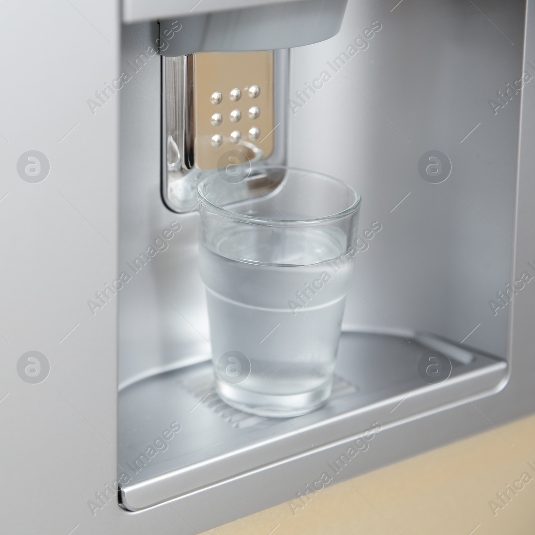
Query: How much distance separates the camera from the surface at <74, 363>, in inches? Round it.
Result: Roughly 20 in
Query: How far back from the lens is the beige panel at <224, 83>, in inches? Round it.
Result: Roughly 25 in
Query: the depth at the drinking glass at <275, 284>, in inches? Round it.
Result: Roughly 24 in
Query: I need to know which of the surface at <20, 188> and the drip tray is farther from the camera.
Result: The drip tray
Query: Determine whether the surface at <172, 297> is positioned at a distance of less than 17 in from the camera.
Result: No
